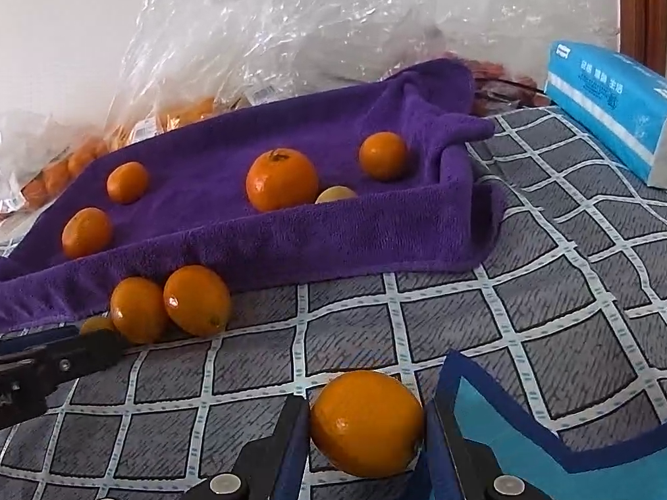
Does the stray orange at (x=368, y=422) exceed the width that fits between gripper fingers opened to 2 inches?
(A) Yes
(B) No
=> B
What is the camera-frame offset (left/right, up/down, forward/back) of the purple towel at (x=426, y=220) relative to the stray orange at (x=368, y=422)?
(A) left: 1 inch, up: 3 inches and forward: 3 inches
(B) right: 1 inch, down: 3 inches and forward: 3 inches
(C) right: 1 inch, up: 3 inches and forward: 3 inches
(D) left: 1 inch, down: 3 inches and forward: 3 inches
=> C
